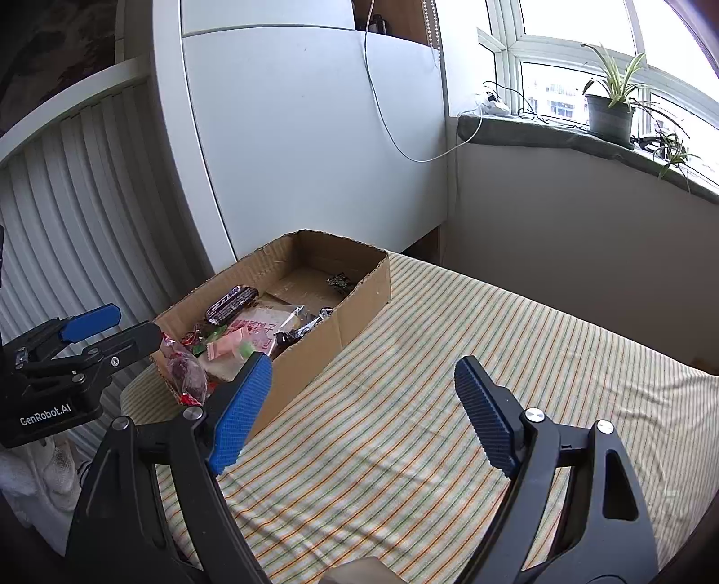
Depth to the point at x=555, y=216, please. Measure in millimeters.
547 mm.
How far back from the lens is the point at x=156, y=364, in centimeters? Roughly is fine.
20 cm.
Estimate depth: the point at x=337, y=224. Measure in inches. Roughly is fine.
20 in.
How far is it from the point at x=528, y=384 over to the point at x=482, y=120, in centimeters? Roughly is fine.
64 cm.
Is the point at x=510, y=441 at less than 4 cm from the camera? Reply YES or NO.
NO.
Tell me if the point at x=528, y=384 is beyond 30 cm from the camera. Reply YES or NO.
NO.
